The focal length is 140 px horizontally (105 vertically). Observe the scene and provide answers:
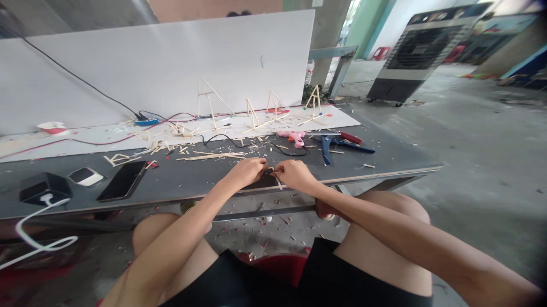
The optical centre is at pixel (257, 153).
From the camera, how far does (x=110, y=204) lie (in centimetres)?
36.5

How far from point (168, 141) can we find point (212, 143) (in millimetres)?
191

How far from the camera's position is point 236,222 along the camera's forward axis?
36.49 inches

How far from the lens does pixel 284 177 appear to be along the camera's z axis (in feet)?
1.019

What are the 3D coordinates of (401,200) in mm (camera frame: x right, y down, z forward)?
(298, 130, 282)

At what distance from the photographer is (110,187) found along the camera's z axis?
1.285 ft

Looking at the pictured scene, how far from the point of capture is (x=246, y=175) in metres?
0.313

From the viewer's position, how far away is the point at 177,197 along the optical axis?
0.366 meters

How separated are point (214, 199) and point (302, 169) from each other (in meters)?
0.208

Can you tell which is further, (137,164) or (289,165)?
(137,164)

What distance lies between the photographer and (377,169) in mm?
377

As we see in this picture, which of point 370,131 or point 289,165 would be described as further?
point 370,131

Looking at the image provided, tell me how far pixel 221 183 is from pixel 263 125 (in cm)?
40.9

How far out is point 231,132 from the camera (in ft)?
1.882

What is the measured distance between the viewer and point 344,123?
0.568 metres

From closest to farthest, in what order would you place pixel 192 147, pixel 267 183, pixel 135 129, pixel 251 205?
pixel 267 183 < pixel 192 147 < pixel 135 129 < pixel 251 205

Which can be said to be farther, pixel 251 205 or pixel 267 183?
pixel 251 205

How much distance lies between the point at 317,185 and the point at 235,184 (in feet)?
0.564

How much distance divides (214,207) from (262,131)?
40.2 centimetres

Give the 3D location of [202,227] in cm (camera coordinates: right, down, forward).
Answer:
(-10.6, 18.7, 25.9)

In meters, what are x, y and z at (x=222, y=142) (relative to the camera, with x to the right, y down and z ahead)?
(-0.141, -0.057, 0.533)

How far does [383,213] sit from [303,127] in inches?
17.41

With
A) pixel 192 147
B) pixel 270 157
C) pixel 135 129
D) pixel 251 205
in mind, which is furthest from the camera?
pixel 251 205
